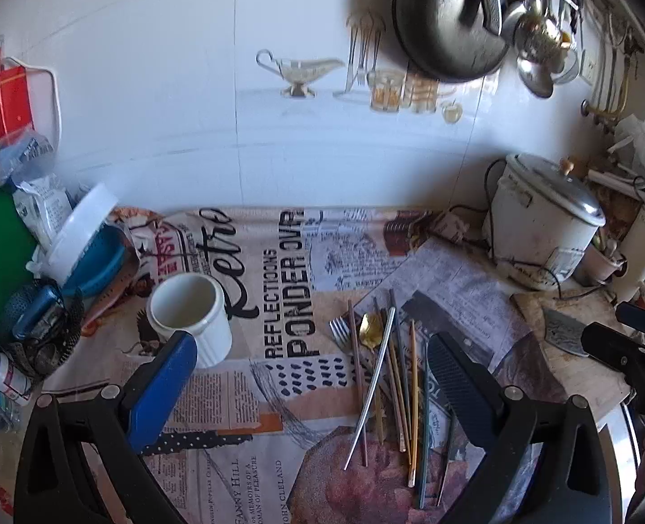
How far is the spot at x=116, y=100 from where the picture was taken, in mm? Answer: ~297 millimeters
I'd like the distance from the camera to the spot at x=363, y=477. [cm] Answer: ~23.1 centimeters
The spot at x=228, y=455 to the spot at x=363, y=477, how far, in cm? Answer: ~14.9 centimeters
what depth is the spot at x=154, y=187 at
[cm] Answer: ~42.3 centimeters
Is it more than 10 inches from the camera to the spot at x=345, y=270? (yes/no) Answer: Yes
